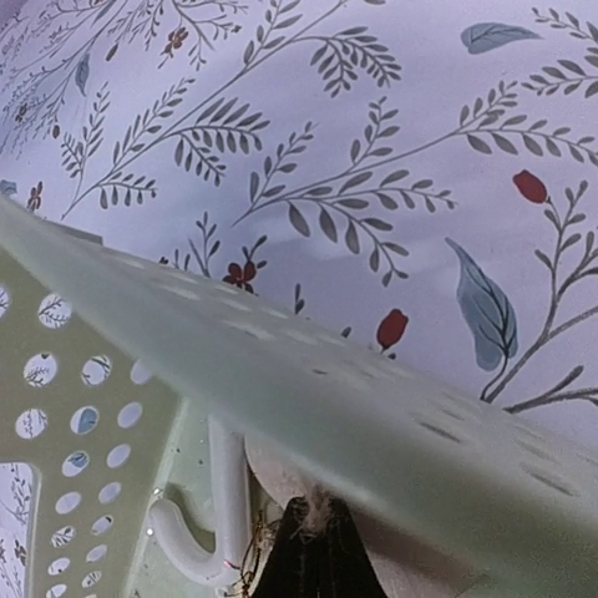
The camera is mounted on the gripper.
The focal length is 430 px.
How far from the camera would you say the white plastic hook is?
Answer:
4.2 inches
